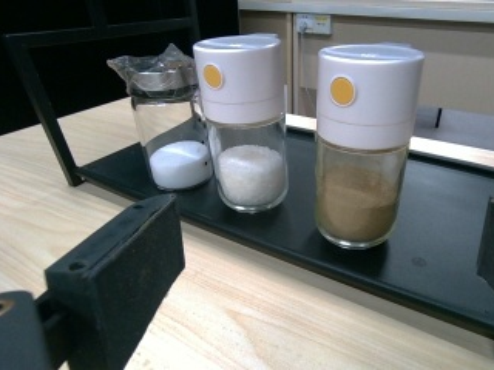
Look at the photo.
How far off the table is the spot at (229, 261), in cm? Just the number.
0.0

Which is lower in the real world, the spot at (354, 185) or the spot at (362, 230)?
spot at (362, 230)

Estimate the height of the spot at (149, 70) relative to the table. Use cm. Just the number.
11.7

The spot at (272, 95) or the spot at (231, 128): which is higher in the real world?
spot at (272, 95)

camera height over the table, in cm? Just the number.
17.7

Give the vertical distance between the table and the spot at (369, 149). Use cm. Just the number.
9.5

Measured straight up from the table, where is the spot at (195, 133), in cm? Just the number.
6.2

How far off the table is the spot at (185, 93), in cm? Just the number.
9.8

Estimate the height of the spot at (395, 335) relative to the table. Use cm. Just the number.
0.0

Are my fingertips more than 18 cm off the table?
No

